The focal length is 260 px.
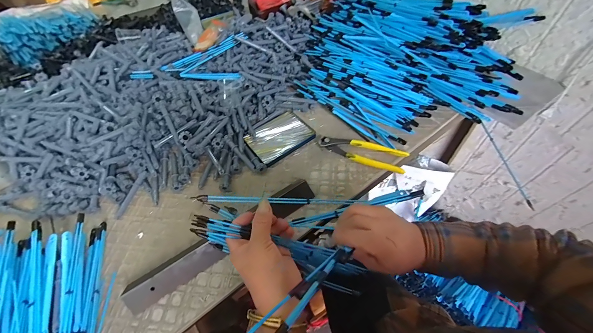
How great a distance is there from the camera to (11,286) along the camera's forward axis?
33.7cm

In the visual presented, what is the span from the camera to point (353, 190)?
0.46m

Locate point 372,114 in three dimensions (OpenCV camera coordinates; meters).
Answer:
(0.156, -0.107, 0.532)

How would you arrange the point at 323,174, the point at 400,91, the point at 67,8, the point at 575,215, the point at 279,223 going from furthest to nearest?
the point at 67,8 > the point at 575,215 > the point at 400,91 > the point at 323,174 > the point at 279,223

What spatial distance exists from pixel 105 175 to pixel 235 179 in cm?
24.0

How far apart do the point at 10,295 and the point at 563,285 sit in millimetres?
642

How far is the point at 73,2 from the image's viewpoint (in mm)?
1026

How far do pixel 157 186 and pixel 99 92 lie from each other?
0.25m

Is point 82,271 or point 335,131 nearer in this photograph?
point 82,271

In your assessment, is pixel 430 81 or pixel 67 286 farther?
pixel 430 81

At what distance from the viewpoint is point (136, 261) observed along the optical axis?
411 millimetres

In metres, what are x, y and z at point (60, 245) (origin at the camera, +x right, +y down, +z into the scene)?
(-0.355, 0.120, 0.388)

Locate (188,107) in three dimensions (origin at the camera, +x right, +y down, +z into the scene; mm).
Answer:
(-225, -124, 538)

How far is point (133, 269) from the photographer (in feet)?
1.33

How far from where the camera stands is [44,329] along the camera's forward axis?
0.32 metres

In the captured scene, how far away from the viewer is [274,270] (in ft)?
0.94

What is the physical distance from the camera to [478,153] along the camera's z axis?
80.5 cm

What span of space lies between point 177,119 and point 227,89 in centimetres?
12.0

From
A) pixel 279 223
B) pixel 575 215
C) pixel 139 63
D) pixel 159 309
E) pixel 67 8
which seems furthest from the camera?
pixel 67 8

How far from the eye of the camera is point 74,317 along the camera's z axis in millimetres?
348

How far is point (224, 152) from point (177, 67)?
0.26m

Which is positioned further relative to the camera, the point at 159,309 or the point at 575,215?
the point at 575,215

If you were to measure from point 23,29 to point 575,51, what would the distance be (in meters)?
1.42
